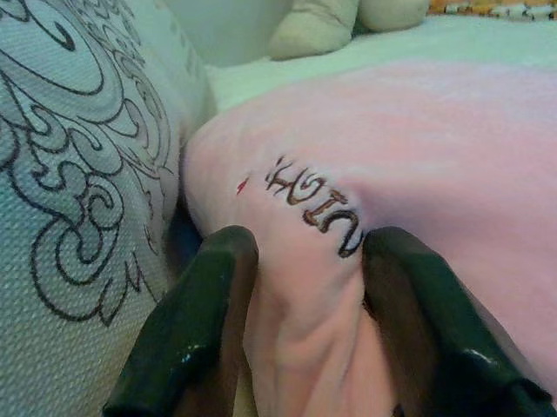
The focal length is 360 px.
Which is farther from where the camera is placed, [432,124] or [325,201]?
[432,124]

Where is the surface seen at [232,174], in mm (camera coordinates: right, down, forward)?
(-22, -16, 161)

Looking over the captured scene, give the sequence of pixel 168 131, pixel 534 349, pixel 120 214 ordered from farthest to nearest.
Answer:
pixel 168 131
pixel 120 214
pixel 534 349

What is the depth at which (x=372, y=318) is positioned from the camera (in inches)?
3.59

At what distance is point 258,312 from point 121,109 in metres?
0.123

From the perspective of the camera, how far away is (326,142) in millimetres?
126

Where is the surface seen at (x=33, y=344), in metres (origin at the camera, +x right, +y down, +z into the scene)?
(-0.057, 0.031, 0.083)

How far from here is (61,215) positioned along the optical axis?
100 millimetres

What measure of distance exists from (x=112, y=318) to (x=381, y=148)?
99mm

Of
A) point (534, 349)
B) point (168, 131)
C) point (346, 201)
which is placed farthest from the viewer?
point (168, 131)

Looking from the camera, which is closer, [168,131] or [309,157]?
[309,157]

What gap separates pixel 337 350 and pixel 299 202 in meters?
0.041

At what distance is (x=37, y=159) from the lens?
0.100m

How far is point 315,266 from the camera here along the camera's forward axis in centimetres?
9.3

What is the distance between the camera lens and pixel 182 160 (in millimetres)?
244

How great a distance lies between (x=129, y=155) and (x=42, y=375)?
0.306 ft

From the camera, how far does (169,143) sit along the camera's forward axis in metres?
0.200

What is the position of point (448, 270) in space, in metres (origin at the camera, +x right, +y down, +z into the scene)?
(0.035, 0.013, 0.075)

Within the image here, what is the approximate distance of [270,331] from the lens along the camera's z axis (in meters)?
0.098

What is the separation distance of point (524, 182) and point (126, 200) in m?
0.129

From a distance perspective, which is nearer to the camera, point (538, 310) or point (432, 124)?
point (538, 310)

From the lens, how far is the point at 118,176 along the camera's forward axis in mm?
133

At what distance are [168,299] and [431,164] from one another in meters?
0.084
